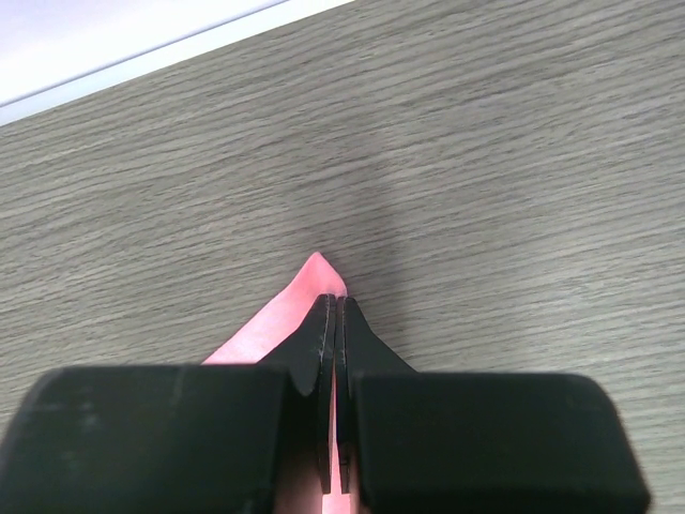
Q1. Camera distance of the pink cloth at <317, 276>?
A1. Estimated at 0.152 m.

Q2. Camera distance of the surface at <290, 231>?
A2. Estimated at 0.155 m.

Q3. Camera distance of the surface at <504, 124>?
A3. Estimated at 0.139 m.

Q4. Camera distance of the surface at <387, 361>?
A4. Estimated at 0.087 m.

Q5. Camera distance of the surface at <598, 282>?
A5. Estimated at 0.135 m.

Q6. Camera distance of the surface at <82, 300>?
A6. Estimated at 0.175 m.

